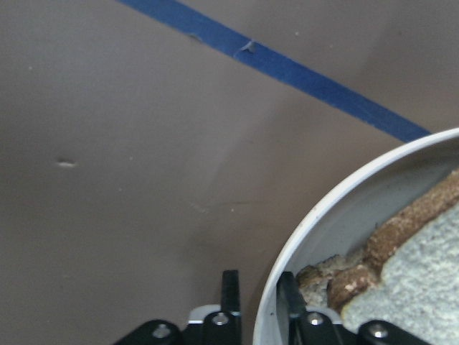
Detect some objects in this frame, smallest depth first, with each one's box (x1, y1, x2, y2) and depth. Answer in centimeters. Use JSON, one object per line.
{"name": "blue tape strip", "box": [119, 0, 430, 142], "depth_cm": 13.1}
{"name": "bread slice", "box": [297, 169, 459, 330], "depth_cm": 13.7}
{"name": "white bowl", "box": [253, 128, 459, 345], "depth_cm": 16.2}

